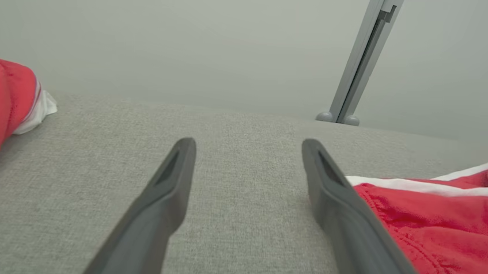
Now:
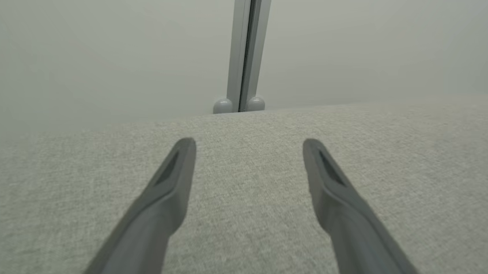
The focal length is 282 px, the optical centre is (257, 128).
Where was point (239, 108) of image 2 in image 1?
[336, 121]
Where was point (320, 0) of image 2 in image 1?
[427, 48]
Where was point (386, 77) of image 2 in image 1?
[477, 123]
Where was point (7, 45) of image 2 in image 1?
[200, 45]
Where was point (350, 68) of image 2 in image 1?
[443, 108]
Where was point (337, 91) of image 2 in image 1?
[426, 126]
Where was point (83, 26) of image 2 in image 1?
[248, 41]
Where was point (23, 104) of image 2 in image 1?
[196, 84]
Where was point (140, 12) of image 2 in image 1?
[287, 37]
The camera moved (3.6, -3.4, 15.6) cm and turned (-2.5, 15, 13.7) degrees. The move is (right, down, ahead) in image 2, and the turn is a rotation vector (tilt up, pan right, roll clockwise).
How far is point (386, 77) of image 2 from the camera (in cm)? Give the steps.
In image 1: (477, 123)
Lens distortion: too large to triangulate
Depth by eye ≈ 67.9 cm
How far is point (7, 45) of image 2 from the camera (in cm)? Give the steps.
In image 1: (200, 45)
Lens distortion: too large to triangulate
Depth by eye ≈ 37.3 cm
